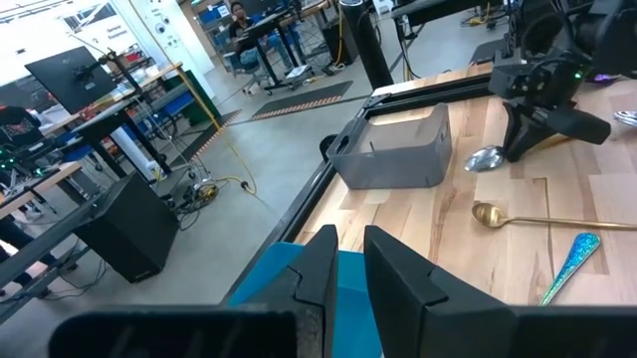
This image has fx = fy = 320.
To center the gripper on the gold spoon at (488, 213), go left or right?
Right.
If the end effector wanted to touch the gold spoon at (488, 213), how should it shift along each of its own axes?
Right by 20.4 cm, down by 12.4 cm and forward by 27.9 cm.
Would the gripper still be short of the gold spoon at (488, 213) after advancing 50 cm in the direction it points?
no
